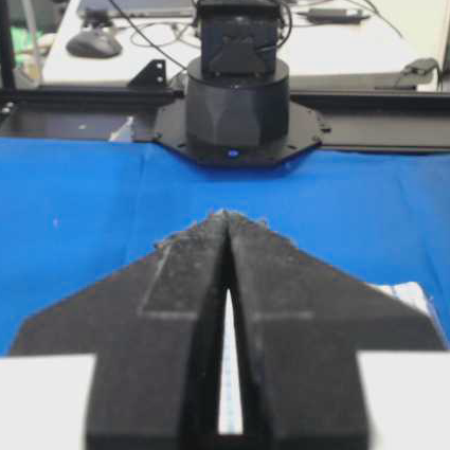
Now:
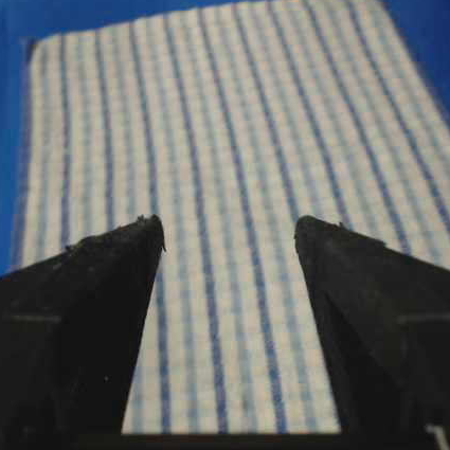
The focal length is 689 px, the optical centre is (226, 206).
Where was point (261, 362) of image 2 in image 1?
out of view
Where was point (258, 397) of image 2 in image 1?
out of view
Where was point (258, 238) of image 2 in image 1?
out of view
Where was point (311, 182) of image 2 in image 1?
out of view
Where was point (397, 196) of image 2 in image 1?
out of view
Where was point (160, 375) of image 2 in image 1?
out of view
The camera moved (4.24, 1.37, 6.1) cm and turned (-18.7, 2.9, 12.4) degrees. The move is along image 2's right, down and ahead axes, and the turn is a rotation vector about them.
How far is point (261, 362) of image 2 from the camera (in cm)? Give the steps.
Same point in image 1: out of view, so can't triangulate
Estimated depth ~ 34.0 cm
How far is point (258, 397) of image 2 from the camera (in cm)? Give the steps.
Same point in image 1: out of view, so can't triangulate
Estimated depth ~ 32.9 cm
